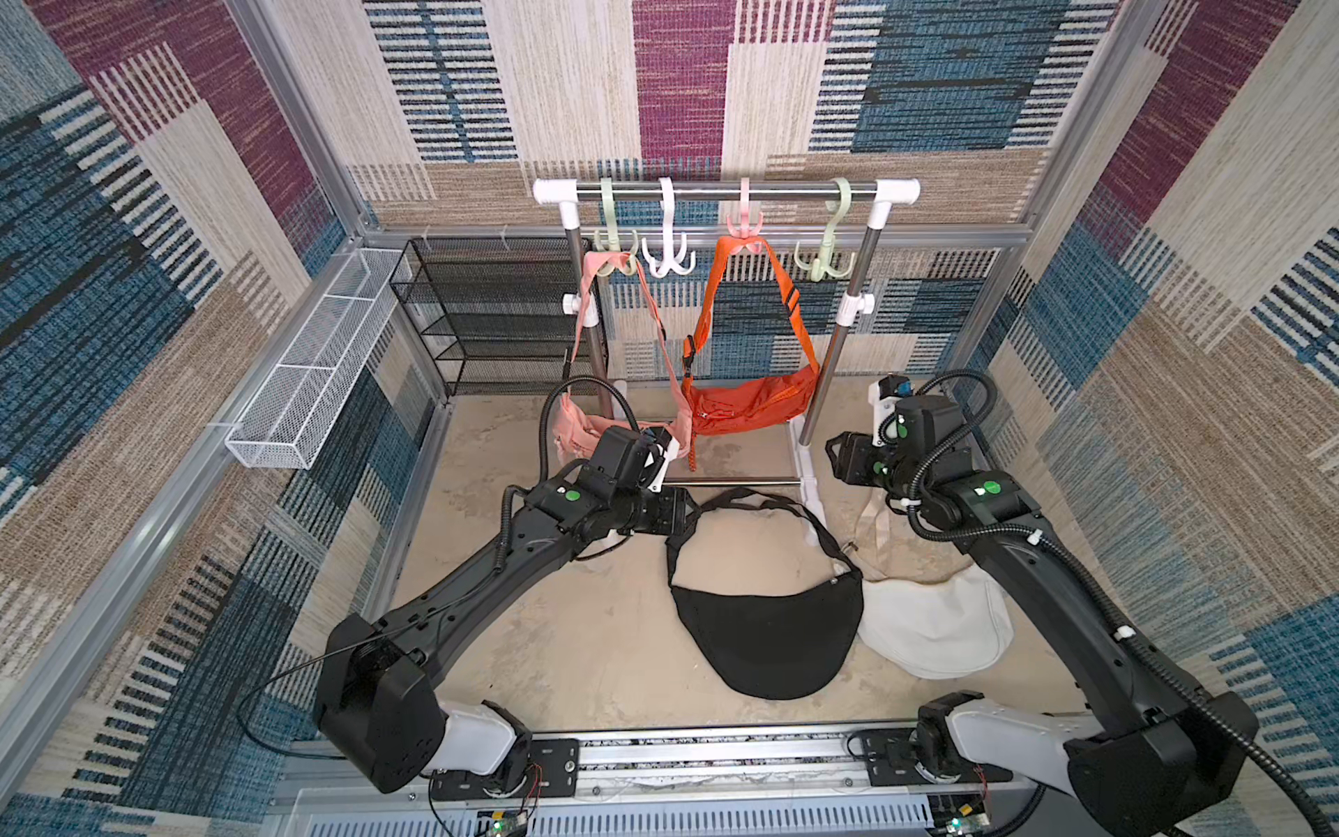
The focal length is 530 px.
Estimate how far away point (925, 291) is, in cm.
108.8
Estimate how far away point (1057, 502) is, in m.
0.925
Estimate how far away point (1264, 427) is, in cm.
59.1
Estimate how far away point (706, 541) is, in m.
0.975
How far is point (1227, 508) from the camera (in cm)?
63.4
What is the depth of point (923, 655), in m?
0.829
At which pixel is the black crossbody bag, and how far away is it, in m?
(777, 645), 0.829 m
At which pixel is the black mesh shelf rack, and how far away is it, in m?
(504, 300), 1.092 m
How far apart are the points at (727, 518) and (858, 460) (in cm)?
36.8
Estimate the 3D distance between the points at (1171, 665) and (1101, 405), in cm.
53.8
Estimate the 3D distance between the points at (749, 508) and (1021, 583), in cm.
55.1
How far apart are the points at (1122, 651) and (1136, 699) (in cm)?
3.4
